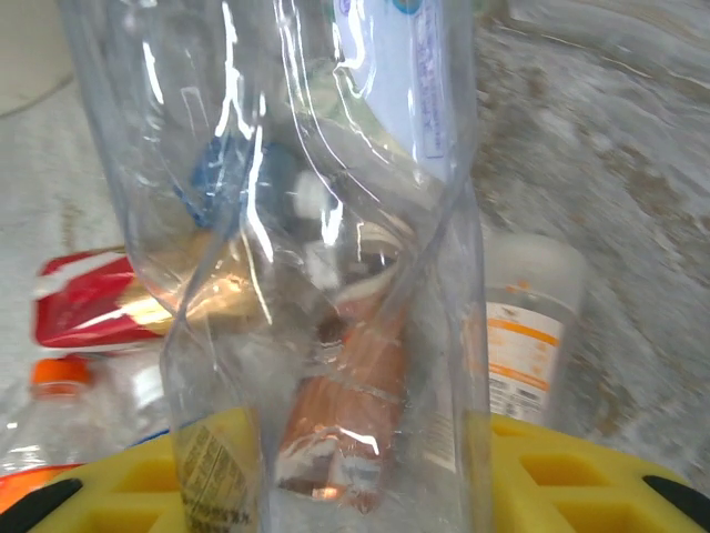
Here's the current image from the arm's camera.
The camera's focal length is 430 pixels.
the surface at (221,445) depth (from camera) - 0.07 m
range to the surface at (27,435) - 0.29 m
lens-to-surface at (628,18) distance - 0.34 m
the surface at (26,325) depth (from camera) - 0.32 m
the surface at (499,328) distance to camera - 0.22 m
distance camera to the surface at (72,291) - 0.25 m
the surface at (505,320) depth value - 0.22 m
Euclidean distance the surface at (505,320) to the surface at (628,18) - 0.29 m
